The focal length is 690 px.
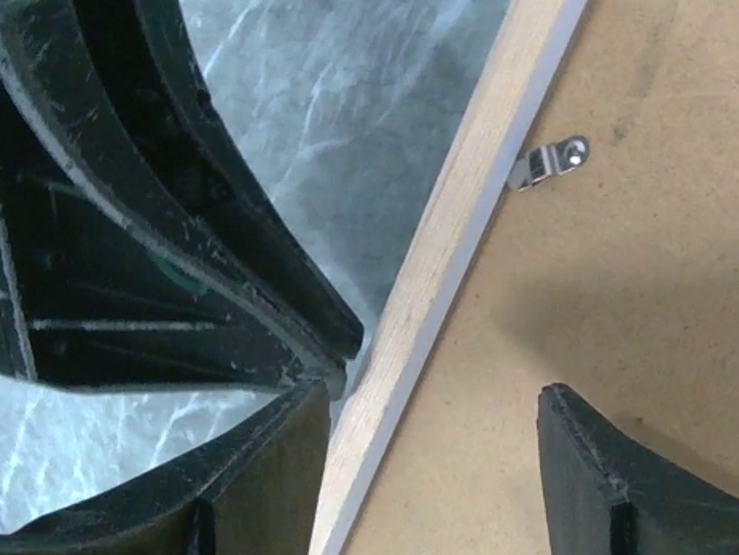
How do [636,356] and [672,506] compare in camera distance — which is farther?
[636,356]

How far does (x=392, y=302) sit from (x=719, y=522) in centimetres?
13.1

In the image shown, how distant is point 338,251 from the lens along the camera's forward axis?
0.792 ft

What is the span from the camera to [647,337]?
5.65 inches

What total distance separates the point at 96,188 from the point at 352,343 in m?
0.084

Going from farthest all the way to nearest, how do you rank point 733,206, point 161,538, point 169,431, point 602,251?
1. point 169,431
2. point 602,251
3. point 733,206
4. point 161,538

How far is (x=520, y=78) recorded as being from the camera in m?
0.160

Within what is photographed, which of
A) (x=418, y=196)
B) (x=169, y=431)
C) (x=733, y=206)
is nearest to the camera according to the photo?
(x=733, y=206)

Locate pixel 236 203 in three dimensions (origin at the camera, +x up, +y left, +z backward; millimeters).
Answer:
(19, 34, -189)

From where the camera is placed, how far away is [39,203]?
160mm

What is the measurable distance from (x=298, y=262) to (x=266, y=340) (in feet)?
0.078

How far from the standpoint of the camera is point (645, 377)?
14.4 centimetres

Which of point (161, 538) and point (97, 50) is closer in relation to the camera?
point (161, 538)

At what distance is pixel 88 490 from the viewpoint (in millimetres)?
418

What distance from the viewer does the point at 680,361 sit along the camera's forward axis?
137 millimetres

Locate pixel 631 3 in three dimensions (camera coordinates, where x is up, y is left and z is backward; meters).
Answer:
(0.060, -0.057, -0.148)

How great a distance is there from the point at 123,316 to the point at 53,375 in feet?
0.082

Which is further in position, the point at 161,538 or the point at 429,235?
the point at 429,235

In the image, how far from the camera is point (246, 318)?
18.3cm

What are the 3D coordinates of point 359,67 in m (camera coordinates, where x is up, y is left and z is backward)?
(0.069, 0.003, -0.234)

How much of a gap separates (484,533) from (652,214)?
0.092 meters

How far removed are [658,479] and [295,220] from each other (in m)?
0.194

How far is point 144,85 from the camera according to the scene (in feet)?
0.571
